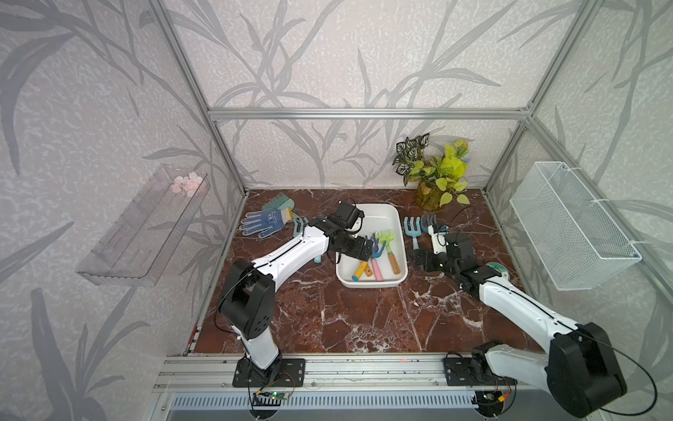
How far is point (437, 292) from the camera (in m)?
0.914
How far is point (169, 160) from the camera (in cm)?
79.8
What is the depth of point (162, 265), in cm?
61.7
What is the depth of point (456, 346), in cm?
80.5
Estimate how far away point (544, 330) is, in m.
0.454
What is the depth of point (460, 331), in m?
0.832
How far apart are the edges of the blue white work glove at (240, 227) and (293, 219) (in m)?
0.228
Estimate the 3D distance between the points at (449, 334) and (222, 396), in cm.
68.8
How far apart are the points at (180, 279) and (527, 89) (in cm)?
134.9
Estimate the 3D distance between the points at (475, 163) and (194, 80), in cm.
114.6
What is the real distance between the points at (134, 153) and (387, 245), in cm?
83.8
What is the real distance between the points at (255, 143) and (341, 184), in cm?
41.8
